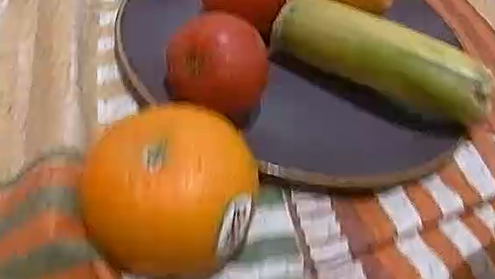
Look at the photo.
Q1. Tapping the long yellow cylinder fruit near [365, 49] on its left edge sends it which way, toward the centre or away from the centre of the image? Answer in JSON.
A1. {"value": "away from the centre"}

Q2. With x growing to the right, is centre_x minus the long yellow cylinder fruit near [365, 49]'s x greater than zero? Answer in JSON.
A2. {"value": "no"}

